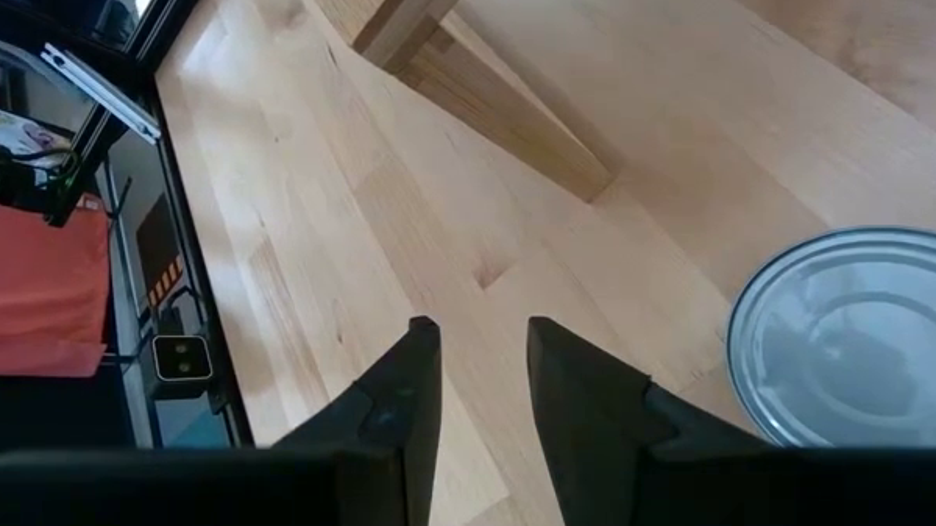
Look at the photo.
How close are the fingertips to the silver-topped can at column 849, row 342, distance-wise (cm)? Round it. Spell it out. Fourteen centimetres
